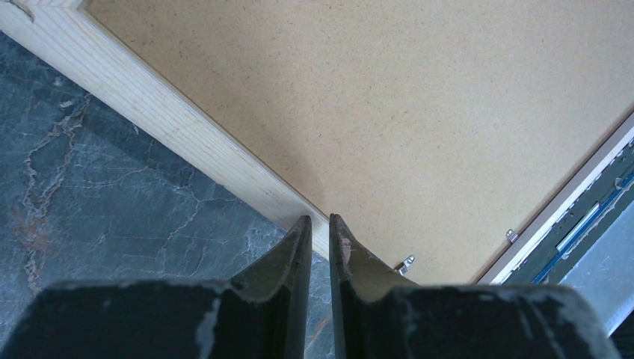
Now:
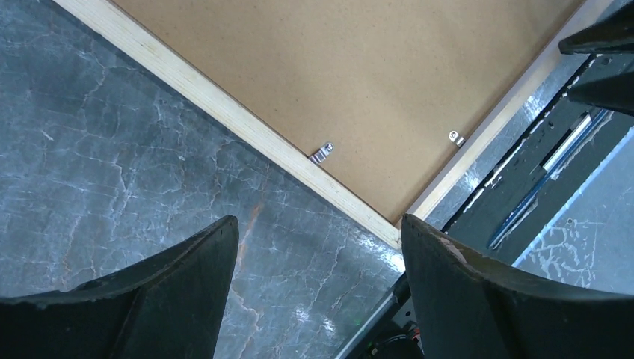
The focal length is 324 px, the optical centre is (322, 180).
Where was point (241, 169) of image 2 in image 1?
[319, 287]
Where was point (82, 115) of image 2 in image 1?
[162, 255]
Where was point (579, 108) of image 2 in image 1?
[594, 198]
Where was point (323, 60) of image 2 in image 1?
[426, 183]
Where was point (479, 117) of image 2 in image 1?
[530, 219]
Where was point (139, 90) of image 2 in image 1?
[233, 221]
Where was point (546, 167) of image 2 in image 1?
[558, 248]
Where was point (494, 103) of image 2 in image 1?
[544, 206]
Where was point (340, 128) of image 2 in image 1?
[423, 243]
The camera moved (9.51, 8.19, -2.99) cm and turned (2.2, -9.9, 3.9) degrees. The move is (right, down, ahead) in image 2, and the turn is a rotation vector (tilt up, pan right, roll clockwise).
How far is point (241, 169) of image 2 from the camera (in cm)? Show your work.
Same point in image 1: (319, 287)
Lens distortion: small
Corrected for the turn = (319, 287) rotated by (-2.2, 9.9, -3.9) degrees = (384, 301)
Parallax in x = 384 - 241 = 143 px
Pixels from centre = 384 - 322 = 62 px
Depth = (focal length * move right - pixels from centre * move ahead) / parallax = (324 * 9.51 - 62 * (-2.99)) / 143 = (3081.24 - (-185.38)) / 143 = 3266.62 / 143 = 22.8 cm
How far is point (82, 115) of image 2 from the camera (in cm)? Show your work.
Same point in image 1: (162, 255)
Lens distortion: small
Corrected for the turn = (162, 255) rotated by (-2.2, 9.9, -3.9) degrees = (231, 271)
Parallax in y = 271 - 115 = 156 px
Pixels from centre = 271 - 180 = 91 px
Depth = (focal length * move down - pixels from centre * move ahead) / parallax = (324 * 8.19 - 91 * (-2.99)) / 156 = (2653.56 - (-272.09)) / 156 = 2925.65 / 156 = 18.8 cm
